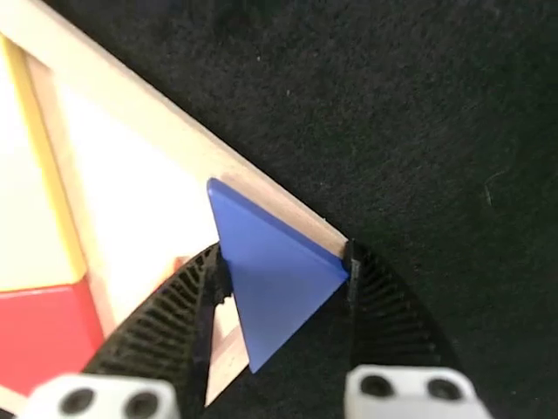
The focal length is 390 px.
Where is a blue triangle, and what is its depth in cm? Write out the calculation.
Pixel: (283, 275)
Endpoints: (231, 275), (327, 252)
Apparent size = sqrt((327 - 231)**2 + (275 - 252)**2) = 99 px
Actual size ~ 3.1 cm
Distance = focal length * actual size / apparent size = 390 * 3.1 / 99 = 12.2 cm
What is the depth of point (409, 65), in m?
0.117
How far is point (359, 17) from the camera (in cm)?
11.2
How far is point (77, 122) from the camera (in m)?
0.120
